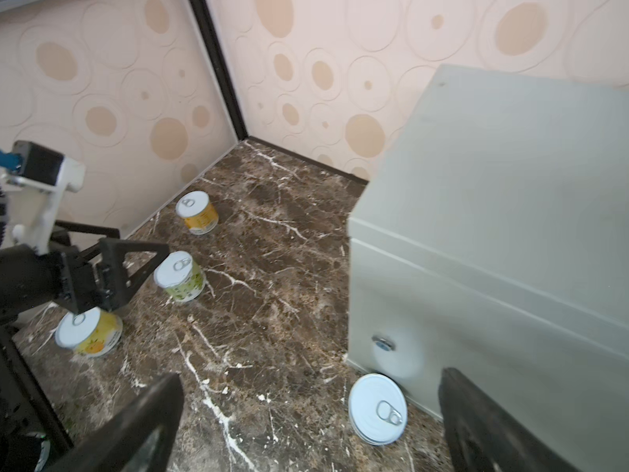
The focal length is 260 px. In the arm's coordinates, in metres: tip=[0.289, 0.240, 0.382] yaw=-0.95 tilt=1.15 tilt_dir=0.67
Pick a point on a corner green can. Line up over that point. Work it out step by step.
Corner green can: pixel (378, 408)
Spot straight below the gripper: (337, 442)
Error right in the image: about 0.058 m
Error up in the image: about 0.031 m
Image right, in the arm's axes = (cos(yaw), sin(yaw)) = (cos(-0.95), sin(-0.95)) = (0.582, -0.813)
Image up, in the arm's axes = (-sin(yaw), cos(yaw)) = (0.813, 0.582)
Move = error right * image right + error up * image up = 0.058 * (0.582, -0.813) + 0.031 * (0.813, 0.582) = (0.059, -0.029) m
New position = tip + move = (0.289, 0.240) + (0.059, -0.029) = (0.348, 0.211) m
Distance to move = sqrt(0.059^2 + (-0.029)^2) = 0.066 m
Already lined up (within 0.02 m)? 0.066 >= 0.02, so no
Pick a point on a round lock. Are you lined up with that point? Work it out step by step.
Round lock: pixel (382, 344)
Spot straight below the gripper: (337, 442)
Error right in the image: about 0.058 m
Error up in the image: about 0.071 m
Image right, in the arm's axes = (cos(yaw), sin(yaw)) = (cos(-0.95), sin(-0.95)) = (0.582, -0.813)
Image up, in the arm's axes = (-sin(yaw), cos(yaw)) = (0.813, 0.582)
Move = error right * image right + error up * image up = 0.058 * (0.582, -0.813) + 0.071 * (0.813, 0.582) = (0.091, -0.006) m
New position = tip + move = (0.289, 0.240) + (0.091, -0.006) = (0.380, 0.234) m
Distance to move = sqrt(0.091^2 + (-0.006)^2) = 0.091 m
Lined up (within 0.02 m)? 0.091 >= 0.02, so no
